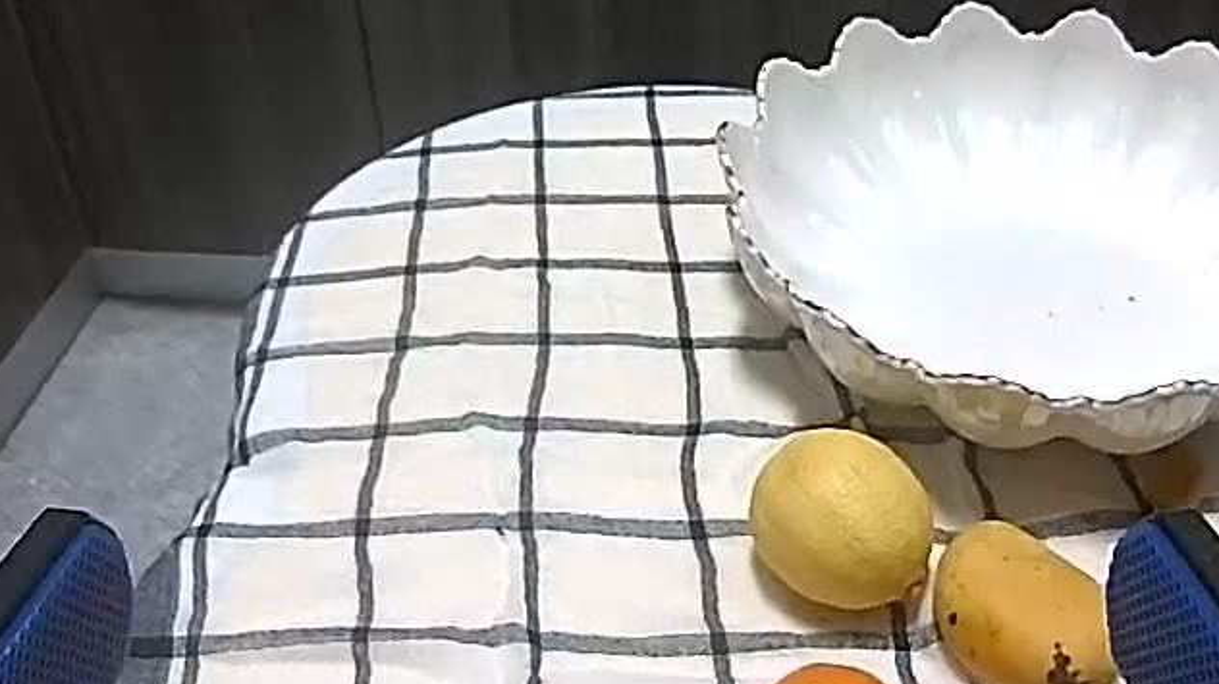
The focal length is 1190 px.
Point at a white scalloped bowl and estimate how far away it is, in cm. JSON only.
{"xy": [1050, 224], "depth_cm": 53.8}
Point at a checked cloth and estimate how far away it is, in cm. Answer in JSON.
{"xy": [481, 417], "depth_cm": 46.0}
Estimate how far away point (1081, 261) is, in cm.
51.1
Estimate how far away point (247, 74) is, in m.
1.12
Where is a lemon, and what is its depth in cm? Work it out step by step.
Pixel: (841, 517)
Opposite edges: (749, 522), (934, 522)
Span in pixels = 934 - 749 = 185 px
True span ≈ 5.9 cm
Depth = focal length × true span / span in pixels = 1190 × 5.9 / 185 = 38.0 cm
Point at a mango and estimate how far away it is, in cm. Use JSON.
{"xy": [1025, 613], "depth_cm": 32.4}
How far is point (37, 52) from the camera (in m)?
1.14
